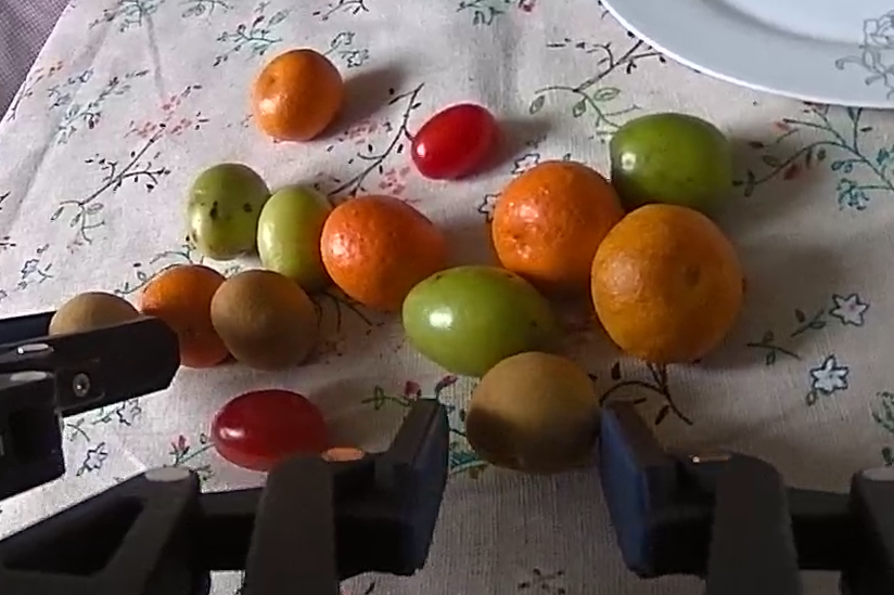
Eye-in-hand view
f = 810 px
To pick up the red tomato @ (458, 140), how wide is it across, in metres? approximately 0.027 metres
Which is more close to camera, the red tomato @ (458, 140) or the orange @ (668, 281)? the orange
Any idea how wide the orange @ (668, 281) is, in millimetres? approximately 34 millimetres
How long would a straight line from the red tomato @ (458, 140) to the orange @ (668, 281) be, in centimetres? approximately 9.3 centimetres
